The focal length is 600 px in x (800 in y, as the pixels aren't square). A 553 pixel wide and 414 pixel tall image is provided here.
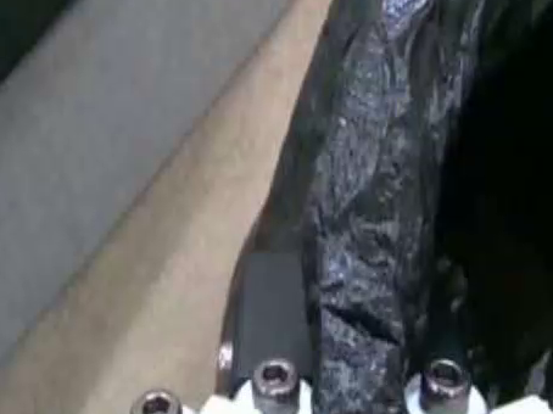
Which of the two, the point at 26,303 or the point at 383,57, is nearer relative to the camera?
the point at 383,57

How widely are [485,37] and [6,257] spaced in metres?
0.456

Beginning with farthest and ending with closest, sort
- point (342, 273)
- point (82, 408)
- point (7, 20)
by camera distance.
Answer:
point (82, 408)
point (7, 20)
point (342, 273)

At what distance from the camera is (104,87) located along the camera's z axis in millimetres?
526

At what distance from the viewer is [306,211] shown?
0.113m

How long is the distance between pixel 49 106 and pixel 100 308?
149 mm

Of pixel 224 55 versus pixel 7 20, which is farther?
pixel 224 55

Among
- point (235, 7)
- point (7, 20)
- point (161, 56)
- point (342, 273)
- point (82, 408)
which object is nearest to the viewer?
point (342, 273)

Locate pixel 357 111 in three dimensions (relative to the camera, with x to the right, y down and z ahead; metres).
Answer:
(0.015, -0.013, 0.111)

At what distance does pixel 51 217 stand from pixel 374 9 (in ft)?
1.500

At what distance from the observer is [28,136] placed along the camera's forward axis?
0.472 m

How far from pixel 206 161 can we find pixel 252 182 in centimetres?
5.9

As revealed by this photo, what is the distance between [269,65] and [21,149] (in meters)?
0.319

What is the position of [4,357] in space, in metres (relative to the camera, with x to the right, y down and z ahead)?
(-0.241, 0.100, 0.524)

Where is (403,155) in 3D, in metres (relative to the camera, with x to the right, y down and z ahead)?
(0.023, -0.007, 0.110)

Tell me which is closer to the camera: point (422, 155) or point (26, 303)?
point (422, 155)

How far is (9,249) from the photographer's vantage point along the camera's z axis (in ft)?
1.613

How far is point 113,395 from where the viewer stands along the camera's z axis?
1.639 feet

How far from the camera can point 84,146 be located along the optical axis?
1.728ft

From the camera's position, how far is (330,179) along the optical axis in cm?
11.0

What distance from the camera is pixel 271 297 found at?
106 mm

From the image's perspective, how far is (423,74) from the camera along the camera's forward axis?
11.4 cm
